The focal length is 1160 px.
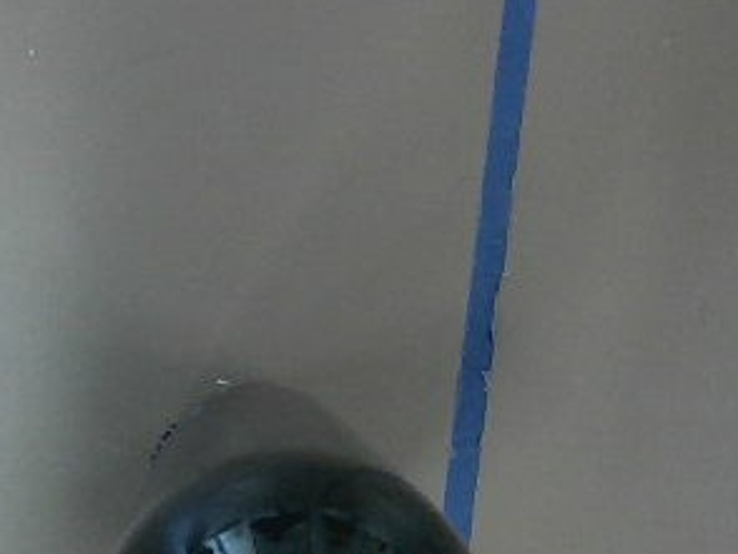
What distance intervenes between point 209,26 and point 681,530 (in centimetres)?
21.8

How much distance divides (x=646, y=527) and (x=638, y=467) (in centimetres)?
2.0

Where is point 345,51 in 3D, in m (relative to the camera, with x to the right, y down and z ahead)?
(-0.008, -0.067, 0.356)

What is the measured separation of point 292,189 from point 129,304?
0.061m

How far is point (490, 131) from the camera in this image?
1.195 feet

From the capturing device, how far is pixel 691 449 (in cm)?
38.1

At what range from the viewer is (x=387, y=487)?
212 millimetres

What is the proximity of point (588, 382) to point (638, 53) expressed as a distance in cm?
10.1

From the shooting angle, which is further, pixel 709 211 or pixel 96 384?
pixel 709 211

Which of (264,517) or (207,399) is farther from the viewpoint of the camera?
(207,399)

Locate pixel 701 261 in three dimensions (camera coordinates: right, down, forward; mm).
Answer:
(102, -4, 377)

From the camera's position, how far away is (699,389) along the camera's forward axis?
1.247 feet

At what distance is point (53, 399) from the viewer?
1.149 feet

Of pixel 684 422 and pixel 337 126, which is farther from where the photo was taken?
pixel 684 422

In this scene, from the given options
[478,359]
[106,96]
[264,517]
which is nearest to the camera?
[264,517]

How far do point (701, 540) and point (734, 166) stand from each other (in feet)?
0.390

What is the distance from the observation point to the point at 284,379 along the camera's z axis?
1.181ft

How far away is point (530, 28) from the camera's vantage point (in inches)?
14.32

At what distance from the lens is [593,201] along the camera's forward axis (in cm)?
37.0

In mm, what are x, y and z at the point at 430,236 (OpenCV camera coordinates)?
(18, -12, 364)

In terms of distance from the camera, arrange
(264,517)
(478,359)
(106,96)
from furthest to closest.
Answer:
(478,359)
(106,96)
(264,517)

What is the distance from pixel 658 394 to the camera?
378mm

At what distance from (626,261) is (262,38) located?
0.430 ft
